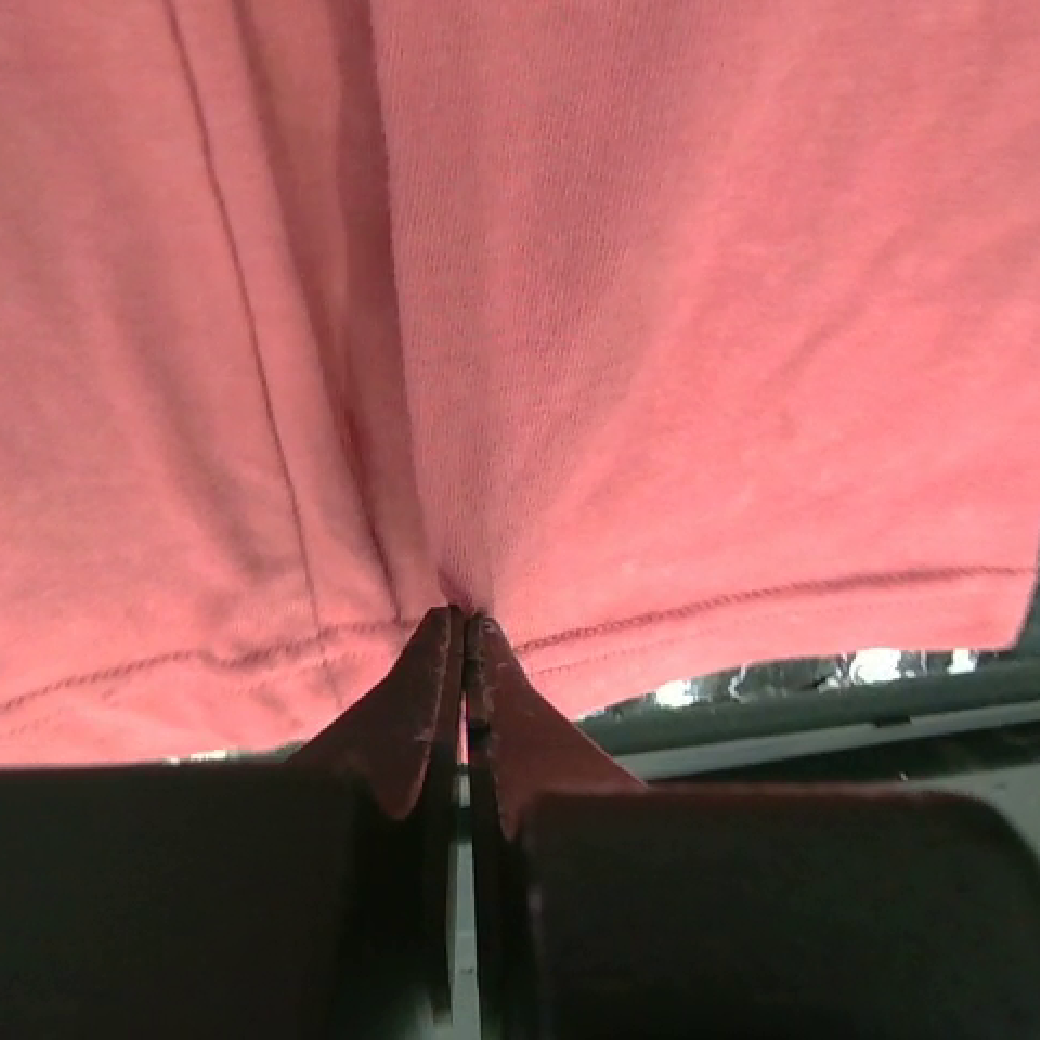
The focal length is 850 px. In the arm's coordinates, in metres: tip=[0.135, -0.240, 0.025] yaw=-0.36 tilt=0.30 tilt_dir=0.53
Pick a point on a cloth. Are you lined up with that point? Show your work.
Cloth: pixel (230, 334)
Going straight down, the gripper lands at: (456, 596)
Offset right in the picture ≈ -0.033 m
Offset up in the picture ≈ 0.053 m
Picture right, in the arm's axes = (cos(yaw), sin(yaw)) = (cos(-0.36), sin(-0.36)) = (0.936, -0.352)
Picture up, in the arm's axes = (-sin(yaw), cos(yaw)) = (0.352, 0.936)
Move = offset right · picture right + offset up · picture up = -0.033 · (0.936, -0.352) + 0.053 · (0.352, 0.936) = (-0.012, 0.061) m
Target = tip + move = (0.135, -0.240) + (-0.012, 0.061) = (0.123, -0.179) m
Distance to move = √((-0.012)² + 0.061²) = 0.062 m
Lined up (within 0.02 m)? 0.062 ≥ 0.02, so no
